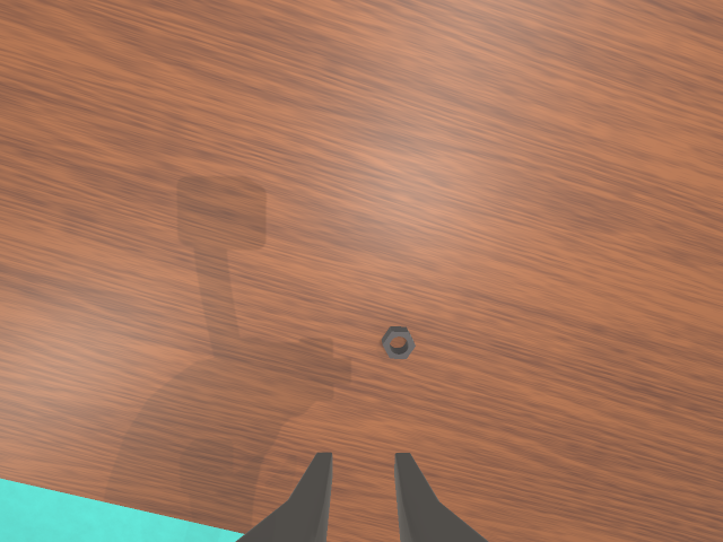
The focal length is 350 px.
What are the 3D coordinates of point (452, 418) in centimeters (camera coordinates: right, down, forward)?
(8.9, 14.4, 33.8)

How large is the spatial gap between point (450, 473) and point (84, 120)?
458mm

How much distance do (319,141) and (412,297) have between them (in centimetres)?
15.6

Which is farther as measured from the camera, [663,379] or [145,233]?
[663,379]

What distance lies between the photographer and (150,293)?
309 millimetres

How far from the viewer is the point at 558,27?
27.0 centimetres

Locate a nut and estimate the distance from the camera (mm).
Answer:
(401, 350), 315 mm

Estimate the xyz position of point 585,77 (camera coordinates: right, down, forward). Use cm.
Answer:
(17.9, -15.5, 27.7)

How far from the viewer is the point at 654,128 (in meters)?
0.286

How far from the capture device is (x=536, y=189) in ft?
0.966

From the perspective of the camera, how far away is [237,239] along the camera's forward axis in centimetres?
30.1

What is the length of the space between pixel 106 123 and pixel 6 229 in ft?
0.427

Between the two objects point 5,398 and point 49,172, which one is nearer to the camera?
point 49,172

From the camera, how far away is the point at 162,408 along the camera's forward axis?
332mm

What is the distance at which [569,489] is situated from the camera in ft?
1.167

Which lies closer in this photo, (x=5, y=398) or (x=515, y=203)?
(x=515, y=203)

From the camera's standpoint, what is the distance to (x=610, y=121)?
284 mm

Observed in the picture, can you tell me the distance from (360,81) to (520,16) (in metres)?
0.132
